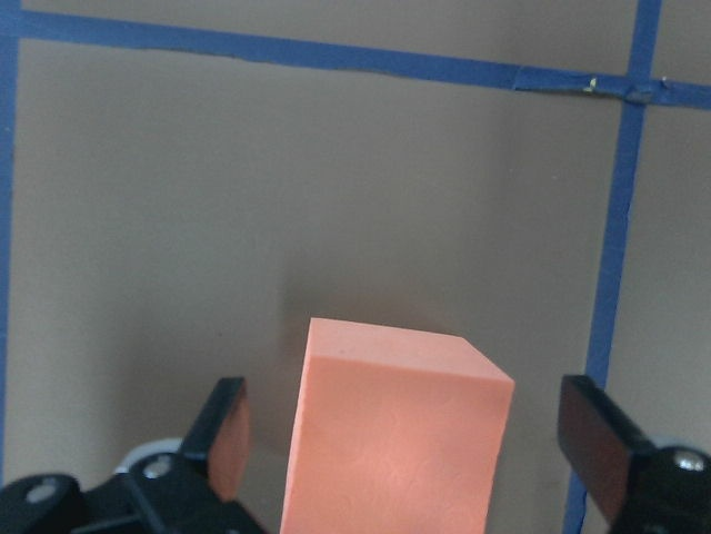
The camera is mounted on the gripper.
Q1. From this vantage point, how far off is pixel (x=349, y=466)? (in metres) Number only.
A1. 0.15

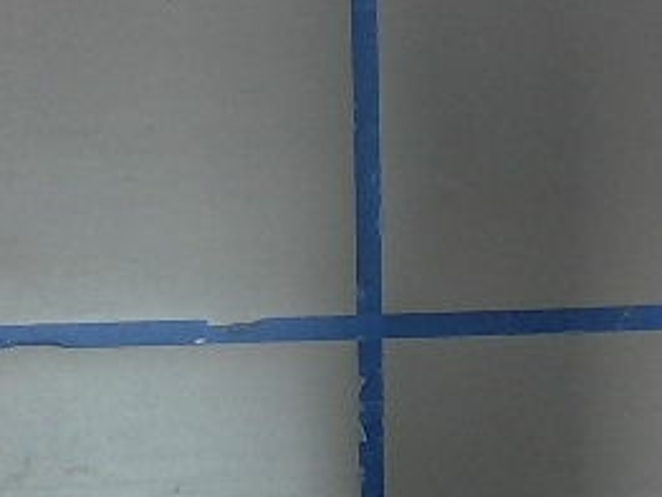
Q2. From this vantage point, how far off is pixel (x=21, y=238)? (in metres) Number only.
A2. 0.46

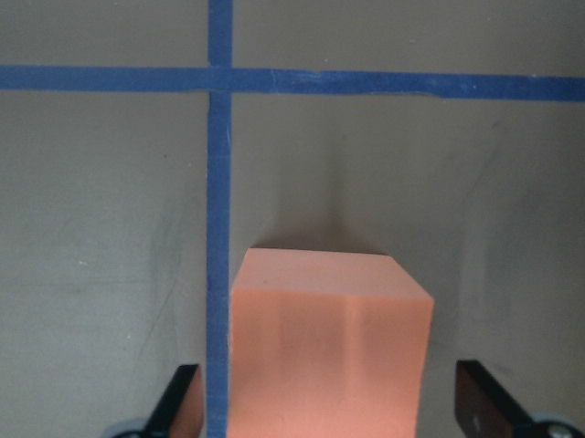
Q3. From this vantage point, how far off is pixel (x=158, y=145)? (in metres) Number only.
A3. 0.18

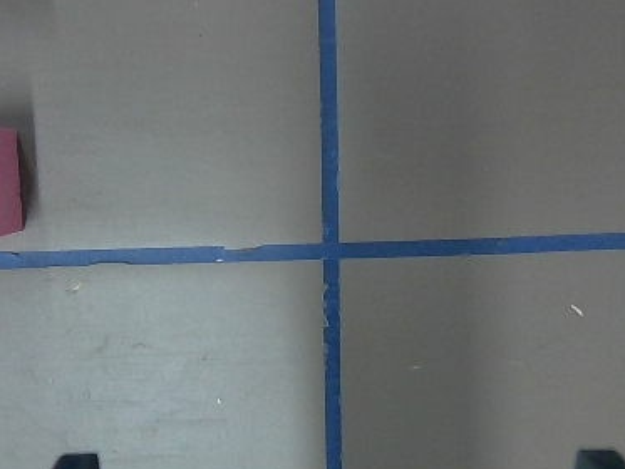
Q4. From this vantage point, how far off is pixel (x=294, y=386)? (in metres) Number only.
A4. 0.48

